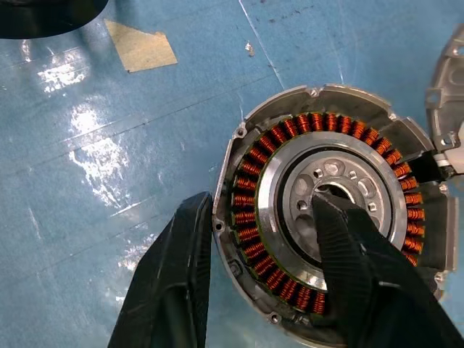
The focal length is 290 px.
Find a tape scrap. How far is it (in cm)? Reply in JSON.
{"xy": [141, 44], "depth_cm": 13.8}
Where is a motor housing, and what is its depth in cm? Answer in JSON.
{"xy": [290, 141], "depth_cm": 10.4}
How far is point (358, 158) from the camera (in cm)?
10.6
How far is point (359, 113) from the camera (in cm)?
11.6
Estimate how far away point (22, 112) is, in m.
0.12
